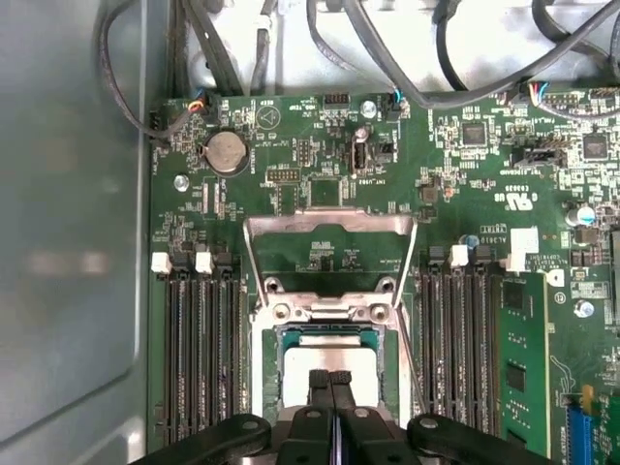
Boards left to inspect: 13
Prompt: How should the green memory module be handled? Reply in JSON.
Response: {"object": "green memory module", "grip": "hold by the edges", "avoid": "touching the chips or contacts", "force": "gentle"}

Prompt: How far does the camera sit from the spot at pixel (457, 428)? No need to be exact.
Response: The spot at pixel (457, 428) is at a depth of 10 cm.

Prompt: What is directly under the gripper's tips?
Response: The processor in its socket

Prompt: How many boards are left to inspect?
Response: 13 boards

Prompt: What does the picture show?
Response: A robot gripper is over a processor socket on a green server motherboard, with memory slots on both sides and cables along the top.

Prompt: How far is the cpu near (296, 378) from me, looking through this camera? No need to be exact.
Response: The cpu near (296, 378) appears at a camera distance of 18 cm.

